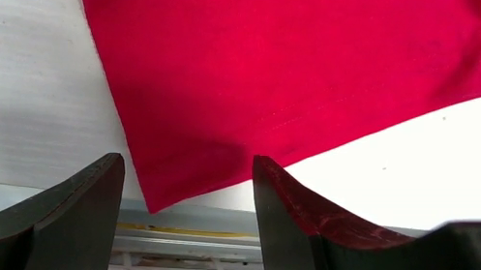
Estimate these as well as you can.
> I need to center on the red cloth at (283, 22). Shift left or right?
right
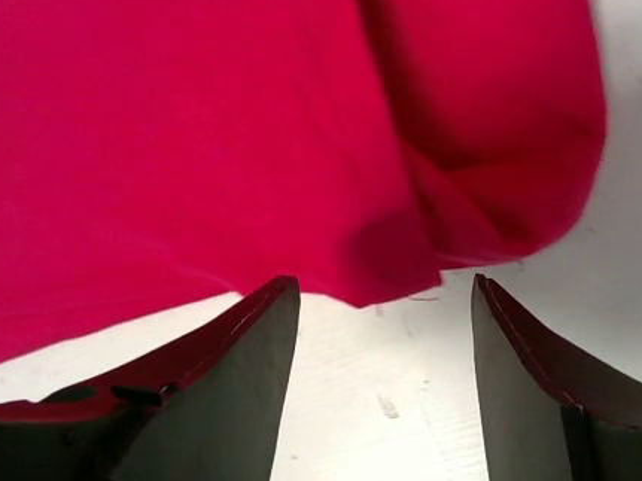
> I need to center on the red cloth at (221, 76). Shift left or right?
left
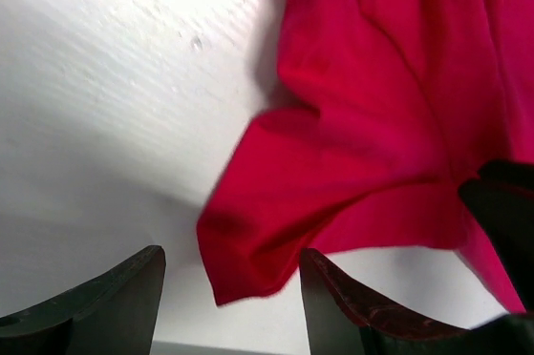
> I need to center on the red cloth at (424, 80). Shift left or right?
right
